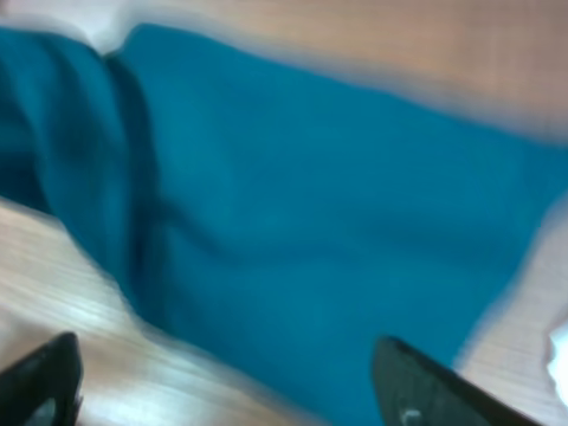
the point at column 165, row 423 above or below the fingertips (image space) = below
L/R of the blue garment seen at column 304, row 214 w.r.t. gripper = right
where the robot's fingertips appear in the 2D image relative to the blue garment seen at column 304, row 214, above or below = below
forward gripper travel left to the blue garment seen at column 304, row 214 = 23.2cm
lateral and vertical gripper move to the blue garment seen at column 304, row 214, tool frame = 6.0cm to the right and 7.0cm down
